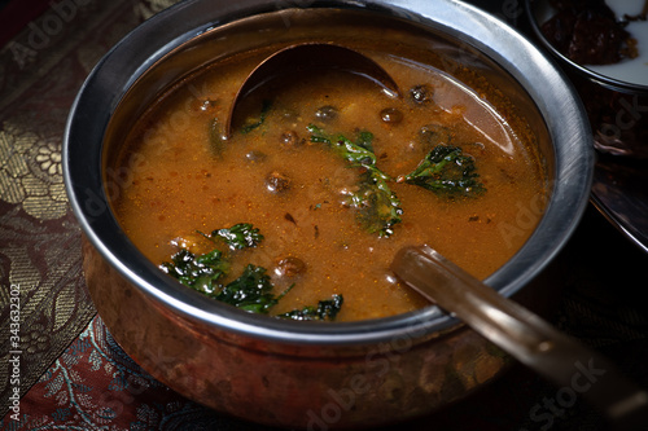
Depth to the orange-red broth, please.
A) 34.7 cm B) 16.0 cm
Answer: A) 34.7 cm
What would the orange-red broth measure tip to tip?
A) 20.7 cm B) 13.5 cm C) 8.8 cm D) 5.7 cm
Answer: B) 13.5 cm
